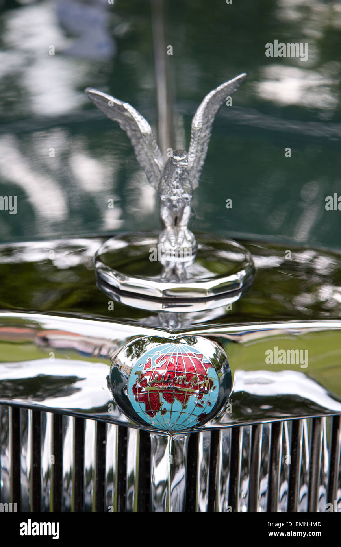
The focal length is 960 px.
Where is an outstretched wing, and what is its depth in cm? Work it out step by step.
Location: (206, 125)
Opposite edges: (192, 186), (241, 74)
Size in pixels = √((241 − 192)² + (186 − 74)²) = 122 px
Real size ≈ 7.4 cm
Depth = focal length × real size / size in pixels = 960 × 7.4 / 122 = 58.2 cm
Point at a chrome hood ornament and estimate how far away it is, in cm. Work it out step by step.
Location: (175, 238)
Opposite edges: (128, 103), (177, 310)
Size in pixels = √((177 − 128)² + (310 − 103)²) = 213 px
Real size ≈ 12.7 cm
Depth = focal length × real size / size in pixels = 960 × 12.7 / 213 = 57.2 cm
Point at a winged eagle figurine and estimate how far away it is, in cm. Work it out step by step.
Location: (175, 165)
Opposite edges: (128, 103), (182, 248)
Size in pixels = √((182 − 128)² + (248 − 103)²) = 155 px
Real size ≈ 9.3 cm
Depth = focal length × real size / size in pixels = 960 × 9.3 / 155 = 57.6 cm
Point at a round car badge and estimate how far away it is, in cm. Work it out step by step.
Location: (171, 382)
Opposite edges: (110, 383), (230, 381)
Size in pixels = √((230 − 110)² + (383 − 381)²) = 120 px
Real size ≈ 6.5 cm
Depth = focal length × real size / size in pixels = 960 × 6.5 / 120 = 52.0 cm
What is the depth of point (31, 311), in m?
0.542
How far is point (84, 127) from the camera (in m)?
0.704
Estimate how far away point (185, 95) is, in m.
0.724
